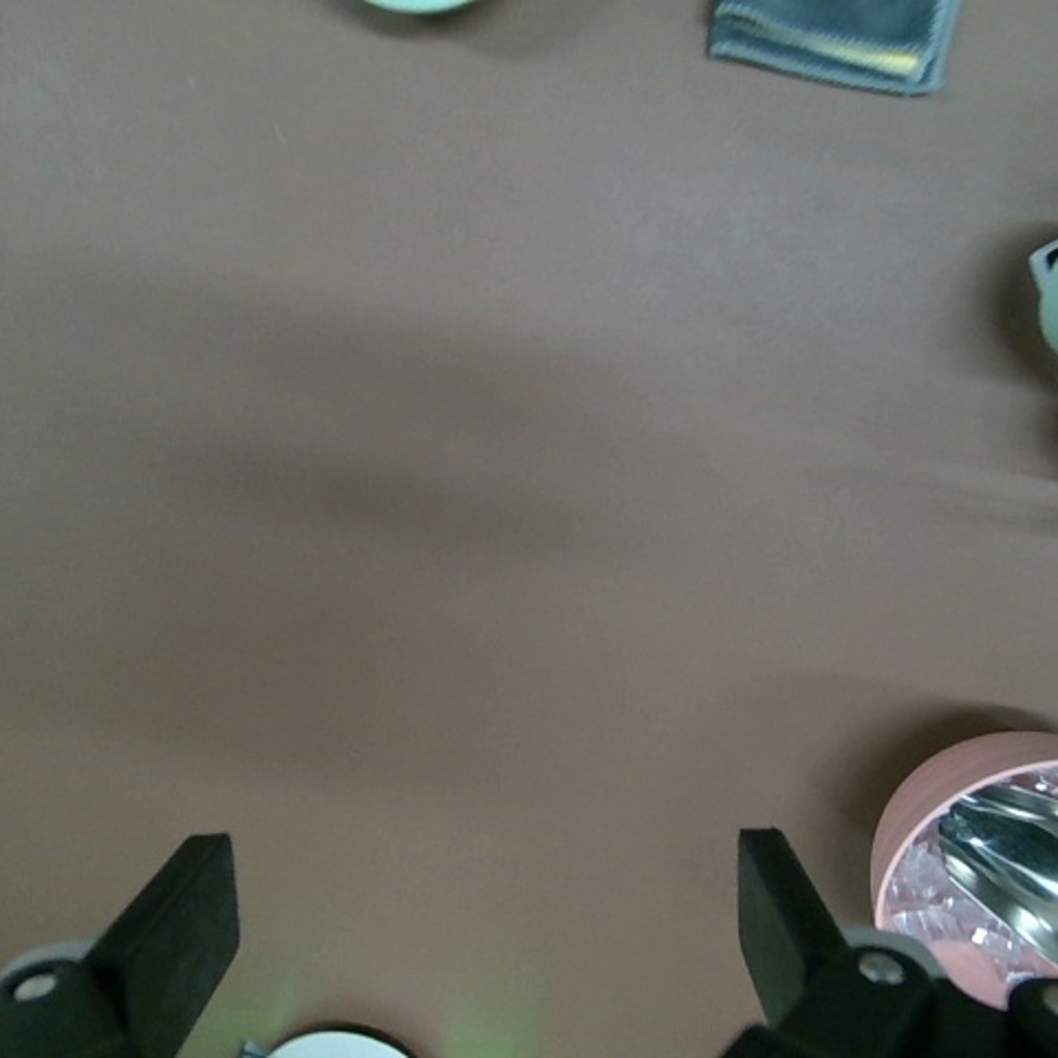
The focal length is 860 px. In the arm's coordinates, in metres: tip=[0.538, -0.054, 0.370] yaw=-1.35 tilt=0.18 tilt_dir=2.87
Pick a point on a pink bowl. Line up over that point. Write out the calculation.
Pink bowl: at (992, 759)
Spot straight below the gripper: (573, 463)
Error right in the image ≈ 0.242 m
Error up in the image ≈ -0.158 m
Image right, in the arm's axes = (cos(yaw), sin(yaw)) = (cos(-1.35), sin(-1.35)) = (0.219, -0.976)
Image up, in the arm's axes = (-sin(yaw), cos(yaw)) = (0.976, 0.219)
Move = error right × image right + error up × image up = 0.242 × (0.219, -0.976) + (-0.158) × (0.976, 0.219) = (-0.101, -0.271) m
New position = tip + move = (0.538, -0.054) + (-0.101, -0.271) = (0.437, -0.325) m
Length of the move = √((-0.101)² + (-0.271)²) = 0.289 m
Lined up to begin with (within 0.02 m)? 0.289 ≥ 0.02, so no
